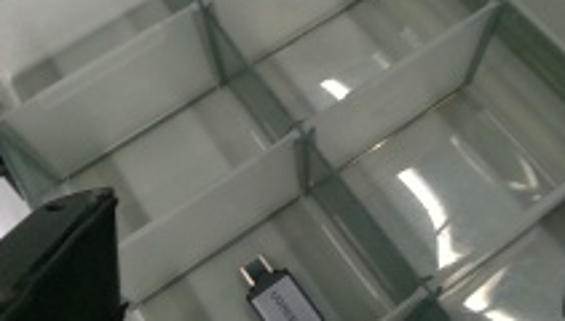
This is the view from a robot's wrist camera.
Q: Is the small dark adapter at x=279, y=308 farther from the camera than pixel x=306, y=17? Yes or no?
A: No.
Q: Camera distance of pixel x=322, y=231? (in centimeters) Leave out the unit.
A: 17.3
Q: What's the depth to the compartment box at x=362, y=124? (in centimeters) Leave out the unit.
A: 16.3
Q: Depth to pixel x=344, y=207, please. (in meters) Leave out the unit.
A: 0.151
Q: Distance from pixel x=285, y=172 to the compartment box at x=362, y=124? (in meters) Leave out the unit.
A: 0.027
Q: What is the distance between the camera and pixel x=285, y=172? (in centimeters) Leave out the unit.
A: 15.6
